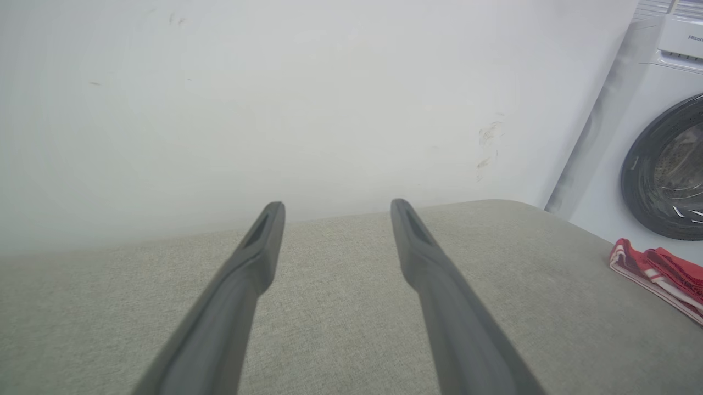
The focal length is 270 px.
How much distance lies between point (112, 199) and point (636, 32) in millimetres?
1378

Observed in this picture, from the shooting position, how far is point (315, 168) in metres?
0.542

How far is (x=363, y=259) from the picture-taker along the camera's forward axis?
1.058ft

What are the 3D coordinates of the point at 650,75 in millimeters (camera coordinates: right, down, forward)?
(865, -321, 733)

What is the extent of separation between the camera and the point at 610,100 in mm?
834

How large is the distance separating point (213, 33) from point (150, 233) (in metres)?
0.341

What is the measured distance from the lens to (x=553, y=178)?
966mm

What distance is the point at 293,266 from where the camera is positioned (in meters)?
0.294

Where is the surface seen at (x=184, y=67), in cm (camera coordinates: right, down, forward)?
(-24.3, -17.3, 38.6)

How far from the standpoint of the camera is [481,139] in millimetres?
730

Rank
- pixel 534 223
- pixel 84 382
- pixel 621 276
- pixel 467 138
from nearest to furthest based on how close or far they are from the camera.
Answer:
pixel 84 382, pixel 621 276, pixel 534 223, pixel 467 138

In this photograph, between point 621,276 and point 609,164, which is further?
point 609,164

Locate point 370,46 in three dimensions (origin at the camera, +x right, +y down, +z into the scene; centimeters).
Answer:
(3.6, -25.9, 49.8)

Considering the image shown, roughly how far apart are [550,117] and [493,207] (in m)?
0.501

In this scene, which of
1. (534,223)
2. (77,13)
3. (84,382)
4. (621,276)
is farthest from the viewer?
(534,223)

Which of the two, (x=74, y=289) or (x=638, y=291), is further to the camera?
(x=638, y=291)

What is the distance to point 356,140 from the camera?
559mm

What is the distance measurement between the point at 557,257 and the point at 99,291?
0.548 m

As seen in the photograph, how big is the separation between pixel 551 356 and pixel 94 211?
1.995ft

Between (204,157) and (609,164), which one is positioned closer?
(204,157)

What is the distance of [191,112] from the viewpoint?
16.21 inches

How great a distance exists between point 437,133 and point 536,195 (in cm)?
57.7

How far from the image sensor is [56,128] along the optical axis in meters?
0.346
